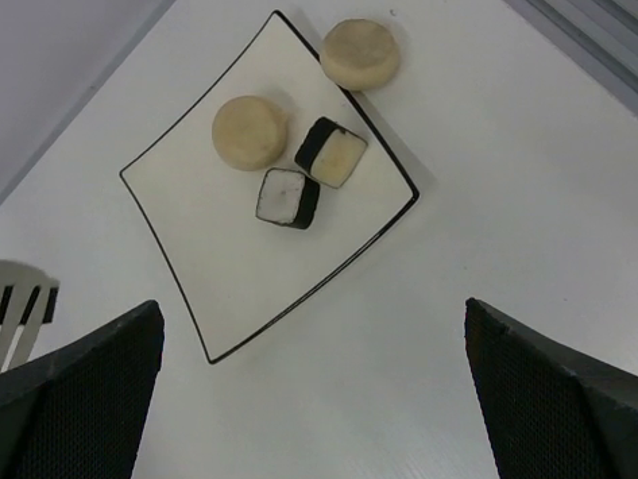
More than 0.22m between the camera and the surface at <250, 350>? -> Yes.
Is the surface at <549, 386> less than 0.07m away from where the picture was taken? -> No.
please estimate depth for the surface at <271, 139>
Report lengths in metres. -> 0.415m.
